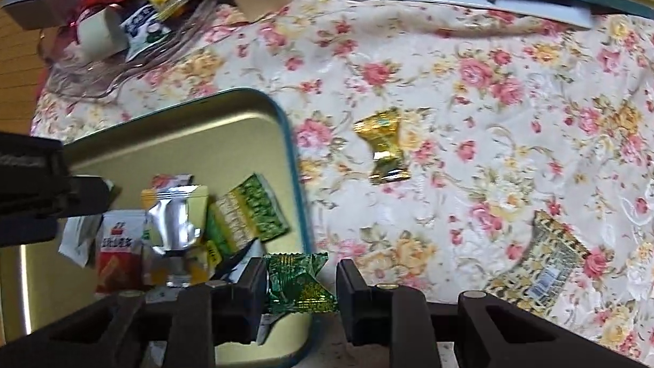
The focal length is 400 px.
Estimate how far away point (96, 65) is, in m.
0.352
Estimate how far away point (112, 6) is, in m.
0.339
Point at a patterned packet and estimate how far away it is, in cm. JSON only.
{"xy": [544, 267], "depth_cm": 22.1}
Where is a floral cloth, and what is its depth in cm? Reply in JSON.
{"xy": [509, 98], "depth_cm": 27.3}
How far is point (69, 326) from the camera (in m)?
0.069
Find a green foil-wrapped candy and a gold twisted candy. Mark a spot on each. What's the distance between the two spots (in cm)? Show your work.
Green foil-wrapped candy: pixel (299, 283), depth: about 14.0 cm
Gold twisted candy: pixel (383, 149), depth: about 27.2 cm
Offset in the image plane: about 7.9 cm
Depth offset = 27.2 - 14.0 = 13.2 cm
Distance = sqrt(offset in the image plane^2 + depth offset^2) = sqrt(7.9^2 + 13.2^2) = 15.4 cm
